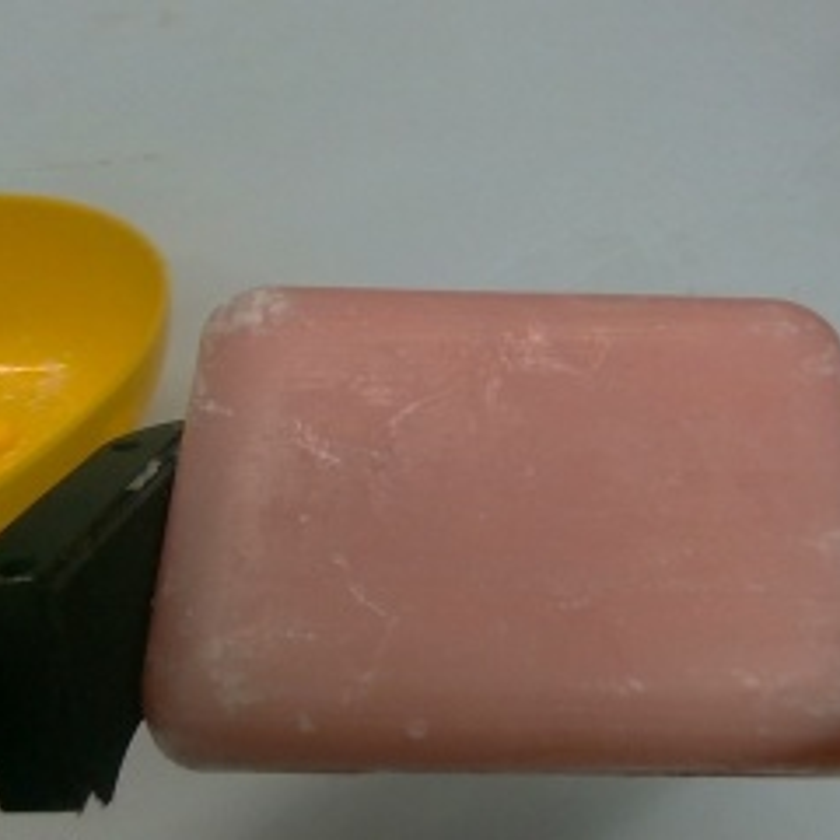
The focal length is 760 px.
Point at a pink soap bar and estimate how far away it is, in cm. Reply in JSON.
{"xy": [533, 551], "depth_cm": 7.2}
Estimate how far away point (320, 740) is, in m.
0.066
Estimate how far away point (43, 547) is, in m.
0.064
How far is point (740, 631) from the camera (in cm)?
7.0
